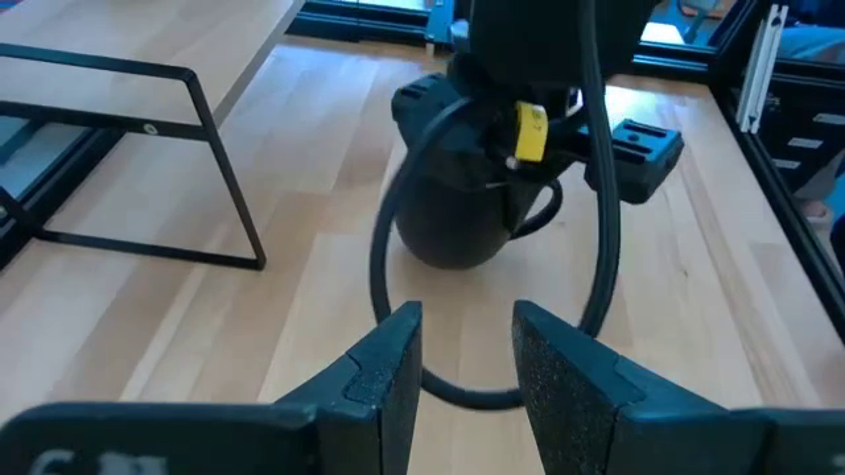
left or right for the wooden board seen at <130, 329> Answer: Left.
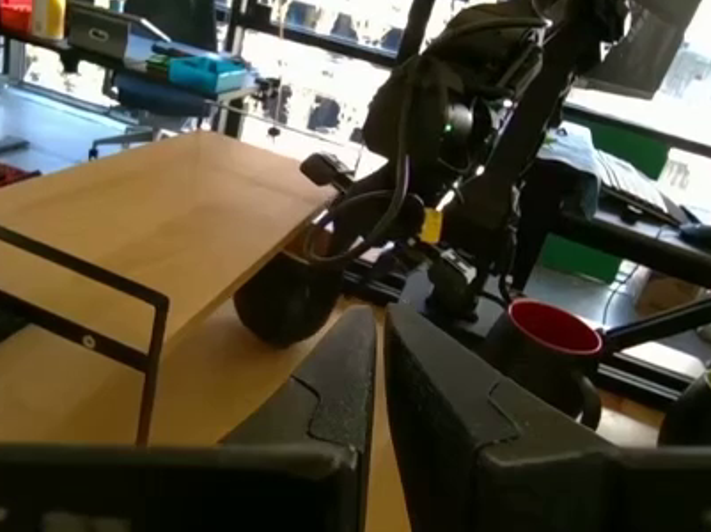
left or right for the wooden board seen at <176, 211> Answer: Left.
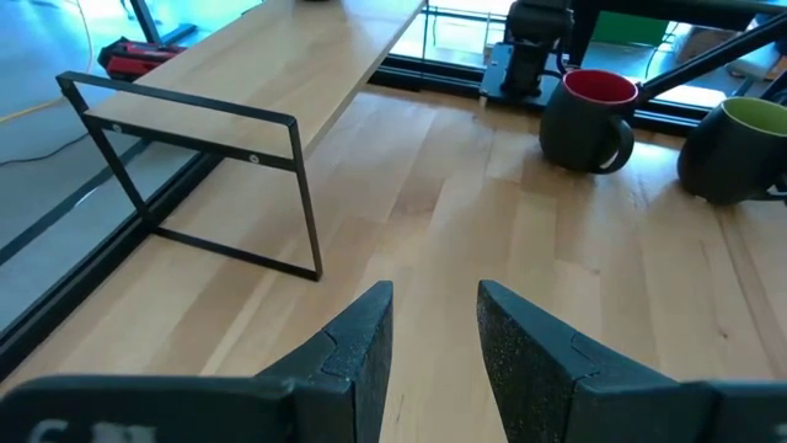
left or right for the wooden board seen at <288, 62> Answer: Left.
